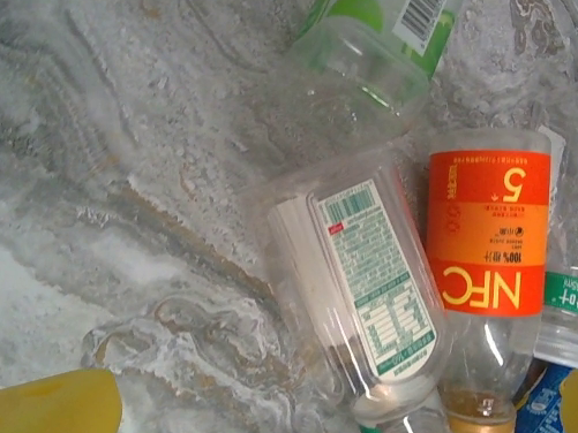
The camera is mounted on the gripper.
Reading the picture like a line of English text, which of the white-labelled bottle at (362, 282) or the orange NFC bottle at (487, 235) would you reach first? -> the white-labelled bottle
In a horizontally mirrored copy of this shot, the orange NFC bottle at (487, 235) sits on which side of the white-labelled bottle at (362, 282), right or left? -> left
